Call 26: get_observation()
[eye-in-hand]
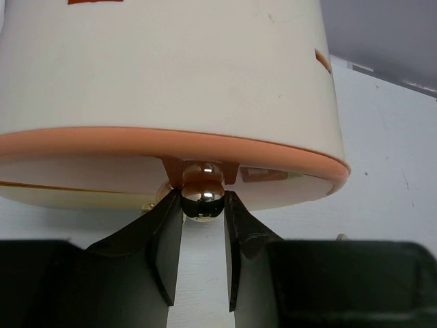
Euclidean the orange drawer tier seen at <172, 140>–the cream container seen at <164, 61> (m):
0.031
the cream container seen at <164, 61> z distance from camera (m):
0.099
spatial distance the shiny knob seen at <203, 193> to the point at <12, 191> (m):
0.130
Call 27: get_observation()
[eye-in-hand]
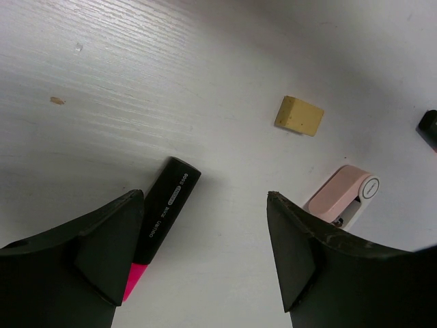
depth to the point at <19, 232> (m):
0.152
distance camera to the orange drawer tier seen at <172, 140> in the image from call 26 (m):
0.093
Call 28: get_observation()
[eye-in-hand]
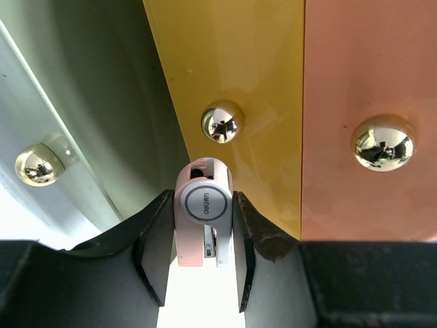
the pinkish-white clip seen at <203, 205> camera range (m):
0.129
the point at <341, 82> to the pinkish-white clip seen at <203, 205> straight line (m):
0.078
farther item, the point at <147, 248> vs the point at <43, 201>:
point at <43, 201>
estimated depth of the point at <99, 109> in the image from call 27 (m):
0.148
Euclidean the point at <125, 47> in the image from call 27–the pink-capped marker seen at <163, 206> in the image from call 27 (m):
0.096
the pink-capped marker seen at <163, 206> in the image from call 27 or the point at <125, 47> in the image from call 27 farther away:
pink-capped marker seen at <163, 206> in the image from call 27
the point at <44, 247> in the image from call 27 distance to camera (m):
0.071
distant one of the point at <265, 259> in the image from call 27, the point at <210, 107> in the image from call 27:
point at <265, 259> in the image from call 27
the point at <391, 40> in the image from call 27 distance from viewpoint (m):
0.225
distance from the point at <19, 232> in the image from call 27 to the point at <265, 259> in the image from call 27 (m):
0.199
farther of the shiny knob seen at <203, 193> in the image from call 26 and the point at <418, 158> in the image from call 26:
point at <418, 158> in the image from call 26
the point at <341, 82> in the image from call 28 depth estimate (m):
0.097
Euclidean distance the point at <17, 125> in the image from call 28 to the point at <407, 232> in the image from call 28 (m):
0.239
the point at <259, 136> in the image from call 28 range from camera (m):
0.139
